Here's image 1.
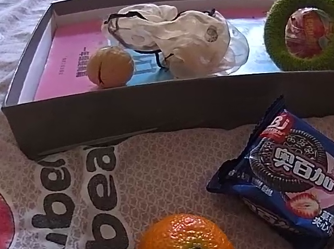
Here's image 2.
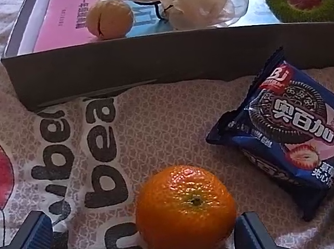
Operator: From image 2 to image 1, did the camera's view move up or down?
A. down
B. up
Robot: B
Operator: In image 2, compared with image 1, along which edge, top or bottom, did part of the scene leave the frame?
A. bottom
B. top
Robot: B
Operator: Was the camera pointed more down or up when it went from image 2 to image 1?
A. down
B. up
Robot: B
